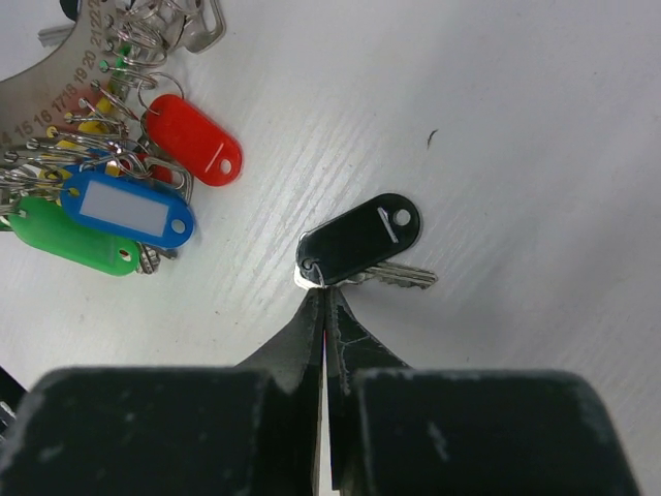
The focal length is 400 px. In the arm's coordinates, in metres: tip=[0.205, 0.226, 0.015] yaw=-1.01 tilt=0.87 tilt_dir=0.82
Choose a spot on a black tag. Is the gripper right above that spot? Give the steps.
Black tag: at (375, 231)
Spot straight below the gripper: (331, 292)
Gap right in the picture ≈ 0.018 m
Gap up in the picture ≈ 0.024 m
Picture right, in the arm's axes = (cos(yaw), sin(yaw)) = (cos(-1.01), sin(-1.01)) = (0.532, -0.847)
Picture up, in the arm's axes = (-sin(yaw), cos(yaw)) = (0.847, 0.532)
Move = gap right * picture right + gap up * picture up = 0.018 * (0.532, -0.847) + 0.024 * (0.847, 0.532) = (0.030, -0.002) m
Target = tip + move = (0.205, 0.226) + (0.030, -0.002) = (0.235, 0.224) m
Distance to move = sqrt(0.030^2 + (-0.002)^2) = 0.030 m
Lined up (within 0.02 m)? 0.030 >= 0.02, so no
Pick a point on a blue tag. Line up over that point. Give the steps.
Blue tag: at (118, 207)
Spot straight below the gripper: (331, 292)
Gap right in the picture ≈ -0.075 m
Gap up in the picture ≈ 0.033 m
Picture right, in the arm's axes = (cos(yaw), sin(yaw)) = (cos(-1.01), sin(-1.01)) = (0.532, -0.847)
Picture up, in the arm's axes = (-sin(yaw), cos(yaw)) = (0.847, 0.532)
Move = gap right * picture right + gap up * picture up = -0.075 * (0.532, -0.847) + 0.033 * (0.847, 0.532) = (-0.012, 0.081) m
Target = tip + move = (0.205, 0.226) + (-0.012, 0.081) = (0.193, 0.307) m
Distance to move = sqrt((-0.012)^2 + 0.081^2) = 0.082 m
Lined up before the move (within 0.02 m)? 0.082 >= 0.02, so no
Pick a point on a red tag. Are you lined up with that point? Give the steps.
Red tag: at (178, 128)
Spot straight below the gripper: (331, 292)
Gap right in the picture ≈ -0.064 m
Gap up in the picture ≈ 0.066 m
Picture right, in the arm's axes = (cos(yaw), sin(yaw)) = (cos(-1.01), sin(-1.01)) = (0.532, -0.847)
Picture up, in the arm's axes = (-sin(yaw), cos(yaw)) = (0.847, 0.532)
Move = gap right * picture right + gap up * picture up = -0.064 * (0.532, -0.847) + 0.066 * (0.847, 0.532) = (0.022, 0.089) m
Target = tip + move = (0.205, 0.226) + (0.022, 0.089) = (0.227, 0.315) m
Distance to move = sqrt(0.022^2 + 0.089^2) = 0.092 m
Lined up (within 0.02 m)? 0.092 >= 0.02, so no
